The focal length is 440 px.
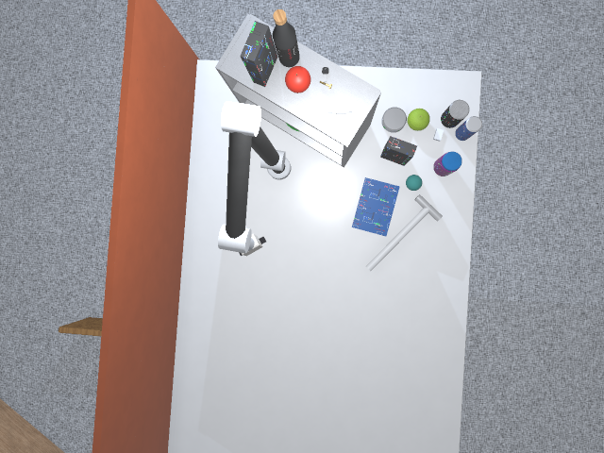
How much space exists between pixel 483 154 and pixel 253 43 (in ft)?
5.961

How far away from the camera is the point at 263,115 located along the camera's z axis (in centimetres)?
159.5

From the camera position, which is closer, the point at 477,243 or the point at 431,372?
the point at 431,372

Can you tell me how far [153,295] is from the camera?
53.92 inches

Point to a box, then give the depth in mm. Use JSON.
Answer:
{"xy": [260, 54], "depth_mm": 1087}

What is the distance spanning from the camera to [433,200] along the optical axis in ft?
5.106

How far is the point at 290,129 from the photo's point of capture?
1.586 meters

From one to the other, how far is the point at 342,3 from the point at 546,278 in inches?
77.35

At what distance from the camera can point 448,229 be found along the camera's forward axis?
155.0 cm

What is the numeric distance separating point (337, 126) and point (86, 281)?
6.751 ft

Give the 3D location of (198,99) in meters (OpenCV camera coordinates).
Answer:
(-0.386, -0.475, 1.627)

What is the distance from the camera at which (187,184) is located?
1.614 meters

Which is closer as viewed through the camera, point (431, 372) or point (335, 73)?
point (335, 73)

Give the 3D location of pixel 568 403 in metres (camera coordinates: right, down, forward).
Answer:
(1.471, 0.977, 2.401)

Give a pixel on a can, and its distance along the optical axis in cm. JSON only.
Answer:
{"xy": [455, 113], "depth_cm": 143.9}

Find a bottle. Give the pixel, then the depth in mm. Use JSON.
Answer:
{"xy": [285, 40], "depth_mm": 1088}

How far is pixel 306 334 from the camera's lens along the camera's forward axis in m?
1.574

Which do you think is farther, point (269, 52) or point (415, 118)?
point (415, 118)

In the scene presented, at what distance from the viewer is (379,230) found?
5.098 ft

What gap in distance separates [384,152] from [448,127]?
27.4 centimetres
